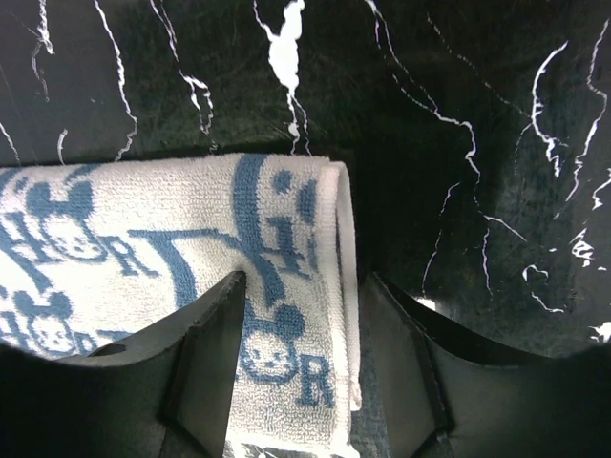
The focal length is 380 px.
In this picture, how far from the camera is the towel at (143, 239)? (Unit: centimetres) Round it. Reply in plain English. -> Relative to the camera, the towel at (143, 239) sits at a depth of 15 cm.
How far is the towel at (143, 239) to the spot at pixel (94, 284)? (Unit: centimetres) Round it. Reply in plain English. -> Measured in 3D, the distance from the towel at (143, 239) to the spot at pixel (94, 284) is 4 cm.
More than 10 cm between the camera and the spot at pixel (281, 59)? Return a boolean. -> true
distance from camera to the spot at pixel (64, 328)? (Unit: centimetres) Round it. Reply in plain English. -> The spot at pixel (64, 328) has a depth from the camera of 18 cm.
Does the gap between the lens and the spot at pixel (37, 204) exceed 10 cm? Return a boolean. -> true
